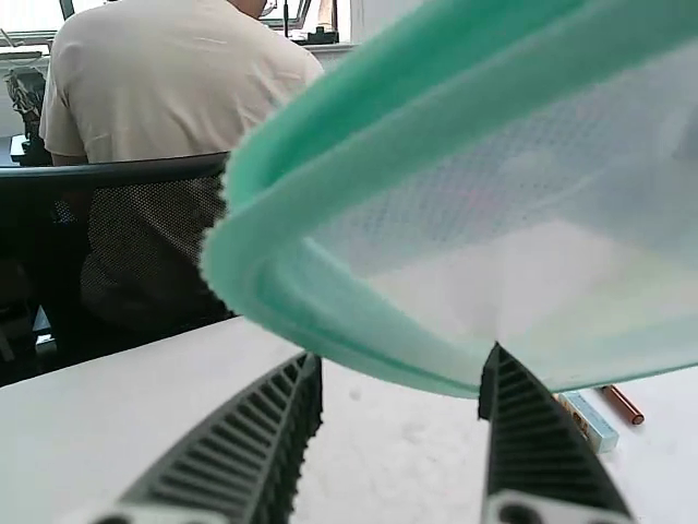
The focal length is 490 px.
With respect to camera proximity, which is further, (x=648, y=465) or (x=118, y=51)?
(x=118, y=51)

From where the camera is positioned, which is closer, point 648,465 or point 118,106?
point 648,465

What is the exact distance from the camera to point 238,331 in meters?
0.60

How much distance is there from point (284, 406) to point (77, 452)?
1.404 feet

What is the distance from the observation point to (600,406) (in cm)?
43.4

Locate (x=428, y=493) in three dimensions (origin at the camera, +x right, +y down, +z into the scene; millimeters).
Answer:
(59, 172, 365)

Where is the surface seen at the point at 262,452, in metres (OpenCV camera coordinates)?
(-0.016, 0.036, 0.092)

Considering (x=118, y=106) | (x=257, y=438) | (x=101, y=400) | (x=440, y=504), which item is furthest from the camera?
(x=118, y=106)

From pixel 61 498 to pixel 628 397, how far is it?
1.598 ft

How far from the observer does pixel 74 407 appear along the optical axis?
19.56 inches

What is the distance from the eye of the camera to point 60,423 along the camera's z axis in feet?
1.57

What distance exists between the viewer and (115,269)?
2.407 ft

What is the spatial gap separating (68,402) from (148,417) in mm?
103

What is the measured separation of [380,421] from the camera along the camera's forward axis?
436 mm

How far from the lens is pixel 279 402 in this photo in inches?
4.11

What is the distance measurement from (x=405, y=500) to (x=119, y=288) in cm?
56.7

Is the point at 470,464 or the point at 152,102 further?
the point at 152,102

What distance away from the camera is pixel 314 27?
2.49 meters

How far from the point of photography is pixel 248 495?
8.3 centimetres

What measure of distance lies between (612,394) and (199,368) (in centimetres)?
41.1

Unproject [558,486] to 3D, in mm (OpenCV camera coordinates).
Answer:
(34, 37, 81)

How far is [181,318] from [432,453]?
1.738 feet

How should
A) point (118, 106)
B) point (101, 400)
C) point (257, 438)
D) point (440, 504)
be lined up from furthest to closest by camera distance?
point (118, 106) → point (101, 400) → point (440, 504) → point (257, 438)
